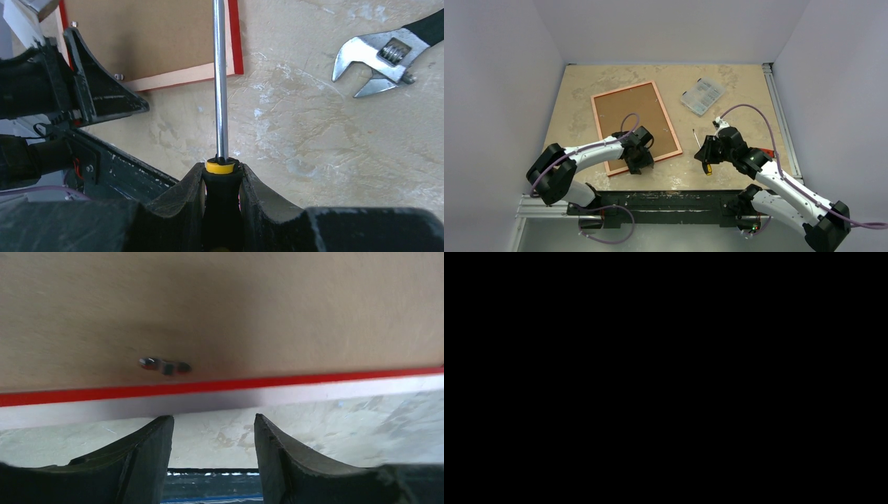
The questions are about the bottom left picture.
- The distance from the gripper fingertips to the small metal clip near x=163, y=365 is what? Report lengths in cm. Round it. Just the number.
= 5
